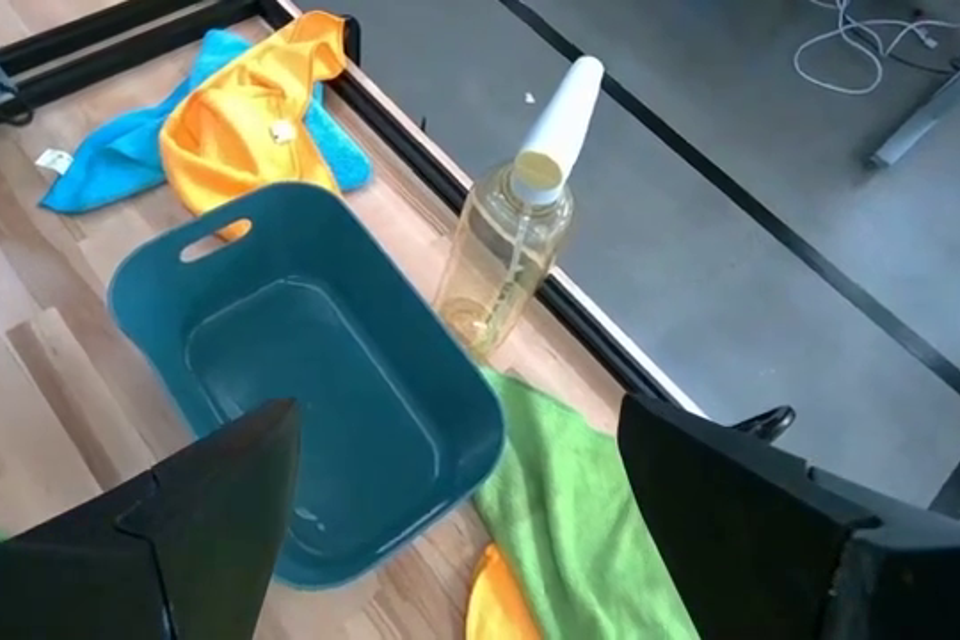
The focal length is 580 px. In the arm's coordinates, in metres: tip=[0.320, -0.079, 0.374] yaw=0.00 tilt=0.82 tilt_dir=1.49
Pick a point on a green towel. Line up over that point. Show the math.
Green towel: at (553, 500)
Spot straight below the gripper: (391, 547)
Error right in the picture ≈ 0.138 m
Error up in the picture ≈ 0.046 m
Picture right, in the arm's axes = (cos(yaw), sin(yaw)) = (cos(0.00), sin(0.00)) = (1.000, 0.000)
Picture up, in the arm's axes = (-sin(yaw), cos(yaw)) = (0.000, 1.000)
Move = error right · picture right + error up · picture up = 0.138 · (1.000, 0.000) + 0.046 · (0.000, 1.000) = (0.138, 0.046) m
Target = tip + move = (0.320, -0.079) + (0.138, 0.046) = (0.458, -0.033) m
Distance to move = √(0.138² + 0.046²) = 0.145 m
Lined up before the move (within 0.02 m)? 0.145 ≥ 0.02, so no
